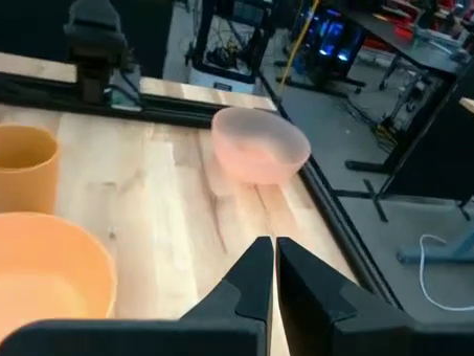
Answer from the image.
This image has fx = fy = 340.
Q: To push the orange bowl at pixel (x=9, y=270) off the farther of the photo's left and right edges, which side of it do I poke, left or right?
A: left
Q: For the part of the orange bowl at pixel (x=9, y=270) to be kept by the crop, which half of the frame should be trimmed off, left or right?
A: right
